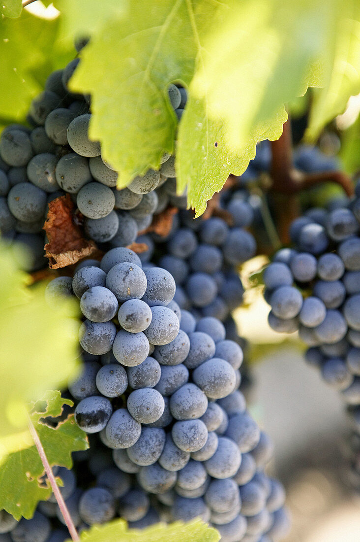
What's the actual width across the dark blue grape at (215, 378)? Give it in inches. About 0.6 in.
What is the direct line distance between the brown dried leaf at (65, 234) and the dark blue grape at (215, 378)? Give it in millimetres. The distance is about 79 mm.
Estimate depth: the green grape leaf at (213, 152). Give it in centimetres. About 23.3 cm.
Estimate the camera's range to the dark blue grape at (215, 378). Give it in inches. It's roughly 10.1 in from the lens.
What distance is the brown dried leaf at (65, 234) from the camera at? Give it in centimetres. Somewhere near 25.2 cm.
